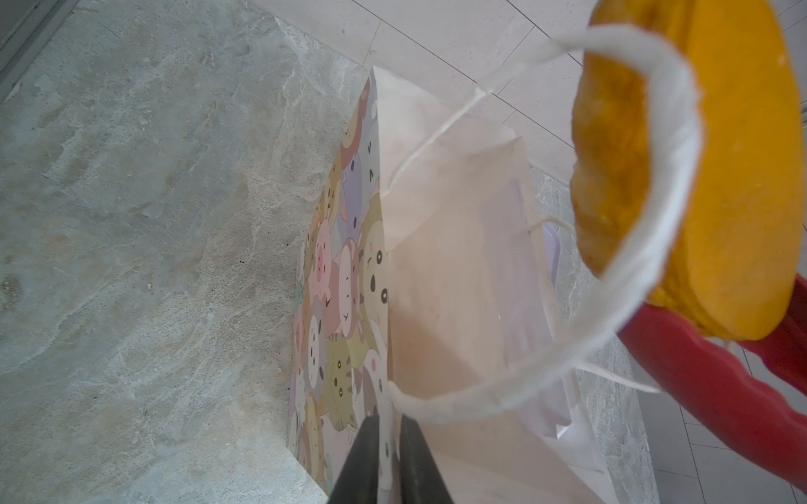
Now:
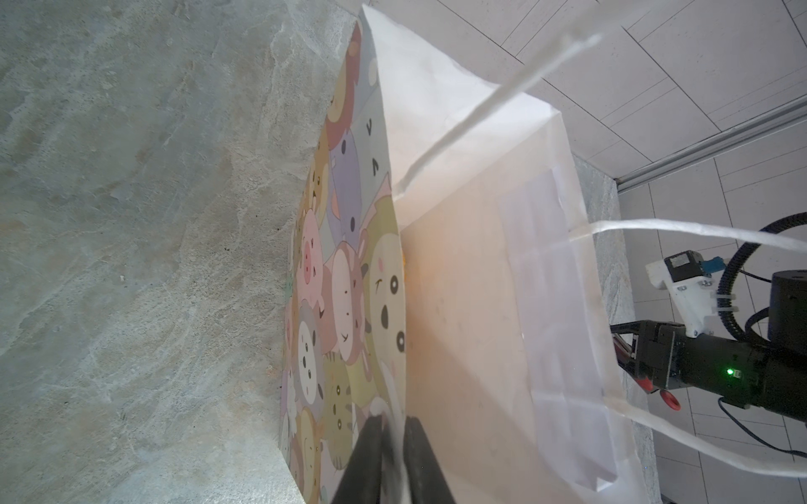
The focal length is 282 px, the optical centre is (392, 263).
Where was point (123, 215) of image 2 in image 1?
[153, 231]
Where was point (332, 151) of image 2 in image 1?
[344, 170]
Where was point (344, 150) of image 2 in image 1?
[353, 167]
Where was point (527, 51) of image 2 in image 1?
[507, 90]
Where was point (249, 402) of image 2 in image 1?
[259, 402]
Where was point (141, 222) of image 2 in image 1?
[168, 237]
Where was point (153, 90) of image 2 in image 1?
[182, 125]
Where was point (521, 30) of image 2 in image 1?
[501, 73]
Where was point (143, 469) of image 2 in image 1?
[161, 463]
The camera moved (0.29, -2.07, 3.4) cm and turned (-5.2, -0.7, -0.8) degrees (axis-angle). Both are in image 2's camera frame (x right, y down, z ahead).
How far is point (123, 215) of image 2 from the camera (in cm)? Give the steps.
In image 1: (153, 231)
Lens distortion: small
Without the rotation = (153, 231) rotated by (5.2, 0.7, 0.8) degrees = (156, 202)
Disparity in x = 156 − 123 = 33 px
Pixels from centre = 156 − 392 = -236 px
Depth = (focal length × move right − pixels from centre × move ahead) / disparity = (282 × 0.29 − (-236) × 3.4) / 33 = (81.78 − (-802.4)) / 33 = 884.18 / 33 = 26.8 cm
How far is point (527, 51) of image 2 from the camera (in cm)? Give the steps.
In image 1: (507, 90)
Lens distortion: small, but non-square pixels can throw off triangulation
Depth by eye ≈ 54.2 cm
